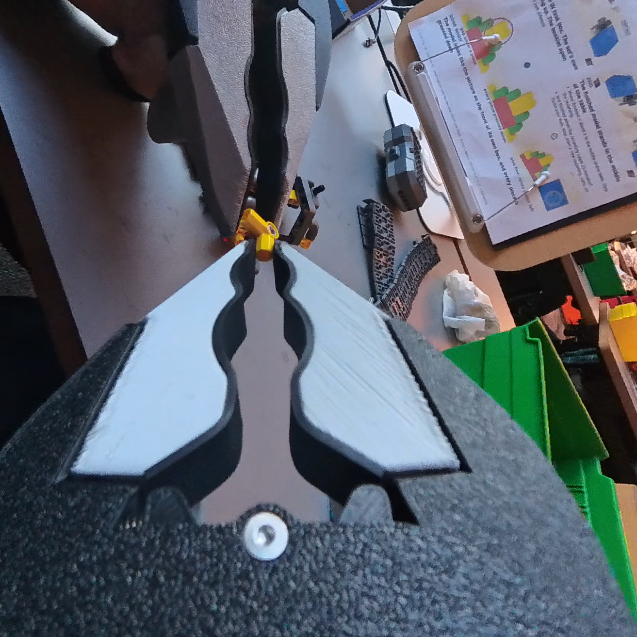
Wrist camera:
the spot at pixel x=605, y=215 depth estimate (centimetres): 49
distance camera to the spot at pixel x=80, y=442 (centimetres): 6
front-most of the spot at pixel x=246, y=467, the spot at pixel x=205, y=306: spot at pixel x=205, y=306
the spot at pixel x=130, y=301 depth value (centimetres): 19
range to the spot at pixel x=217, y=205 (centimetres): 14
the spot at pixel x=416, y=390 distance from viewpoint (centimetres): 8
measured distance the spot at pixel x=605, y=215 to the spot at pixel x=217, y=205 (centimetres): 51
